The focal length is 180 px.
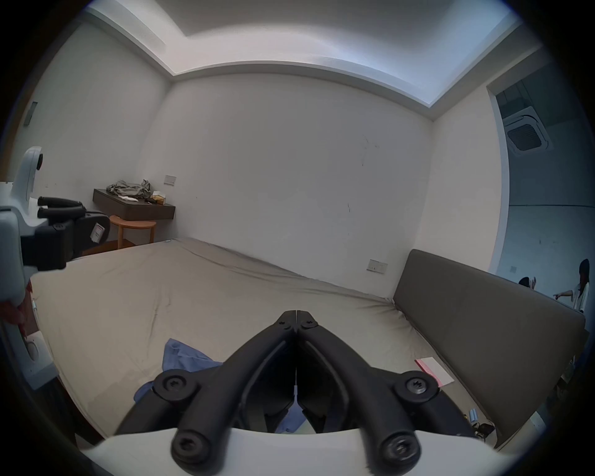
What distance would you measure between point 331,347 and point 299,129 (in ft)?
5.304

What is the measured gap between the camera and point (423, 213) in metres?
1.305

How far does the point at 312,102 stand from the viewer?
1299mm

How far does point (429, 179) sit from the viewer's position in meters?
1.276

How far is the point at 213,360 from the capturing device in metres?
0.412

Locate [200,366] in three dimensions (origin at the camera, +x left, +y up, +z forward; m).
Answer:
(0.281, -0.372, 0.370)

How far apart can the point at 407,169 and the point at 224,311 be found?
5.626ft

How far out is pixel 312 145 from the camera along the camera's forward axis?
1350 mm

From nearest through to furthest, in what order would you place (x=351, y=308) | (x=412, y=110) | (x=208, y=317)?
(x=208, y=317), (x=351, y=308), (x=412, y=110)

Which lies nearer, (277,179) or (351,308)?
(351,308)

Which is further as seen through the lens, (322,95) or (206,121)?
(206,121)

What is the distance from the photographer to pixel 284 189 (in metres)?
1.410

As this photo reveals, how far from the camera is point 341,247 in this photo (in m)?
1.418

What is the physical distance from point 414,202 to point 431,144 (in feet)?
2.210

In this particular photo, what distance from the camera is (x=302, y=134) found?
1346mm

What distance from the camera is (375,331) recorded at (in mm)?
835

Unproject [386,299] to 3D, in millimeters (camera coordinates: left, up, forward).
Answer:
(-796, -548, 1387)

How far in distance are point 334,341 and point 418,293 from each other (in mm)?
1340

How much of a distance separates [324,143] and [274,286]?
119.8cm

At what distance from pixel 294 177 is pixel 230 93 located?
1.212m

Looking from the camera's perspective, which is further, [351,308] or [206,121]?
[206,121]

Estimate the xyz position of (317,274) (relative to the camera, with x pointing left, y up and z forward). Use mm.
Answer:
(-164, -305, 1457)

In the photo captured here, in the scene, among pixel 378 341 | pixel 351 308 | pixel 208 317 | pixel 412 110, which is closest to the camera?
pixel 208 317
